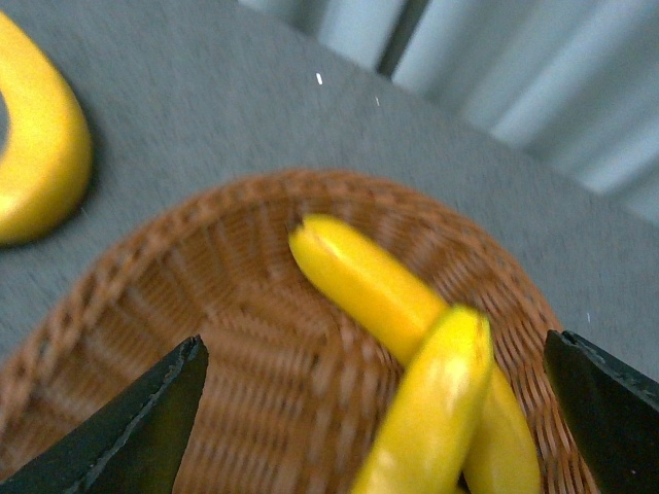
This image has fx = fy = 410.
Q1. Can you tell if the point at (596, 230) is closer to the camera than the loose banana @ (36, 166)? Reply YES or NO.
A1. NO.

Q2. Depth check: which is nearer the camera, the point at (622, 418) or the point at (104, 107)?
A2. Of the point at (622, 418) and the point at (104, 107), the one in front from the camera's view is the point at (622, 418).

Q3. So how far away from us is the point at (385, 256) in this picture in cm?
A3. The point at (385, 256) sits 22.8 centimeters from the camera.

